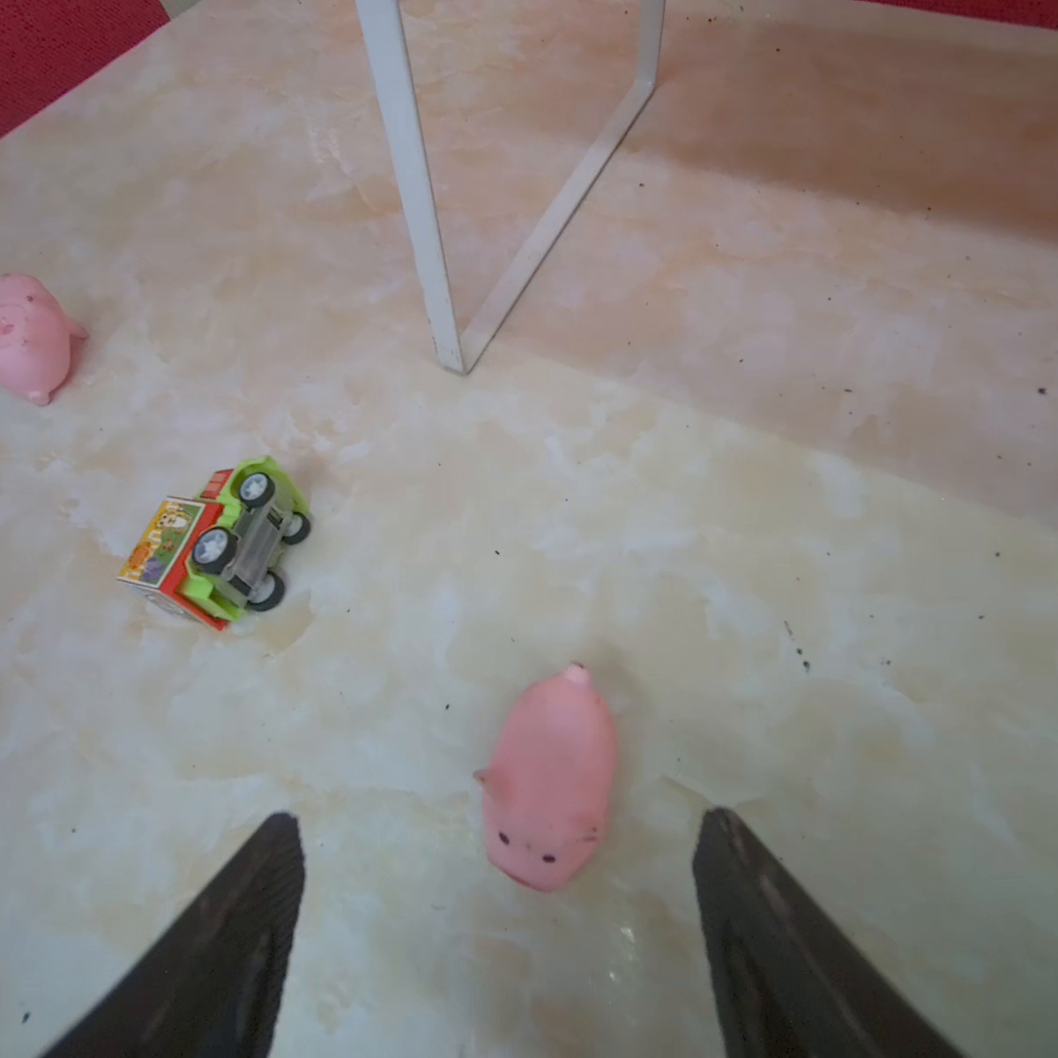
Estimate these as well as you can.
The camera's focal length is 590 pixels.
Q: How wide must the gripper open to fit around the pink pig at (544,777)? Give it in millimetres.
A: 31 mm.
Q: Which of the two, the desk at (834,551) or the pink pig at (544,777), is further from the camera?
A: The desk.
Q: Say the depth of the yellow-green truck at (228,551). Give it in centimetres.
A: 17.6 cm.
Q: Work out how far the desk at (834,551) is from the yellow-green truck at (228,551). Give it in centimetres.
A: 18.7 cm.
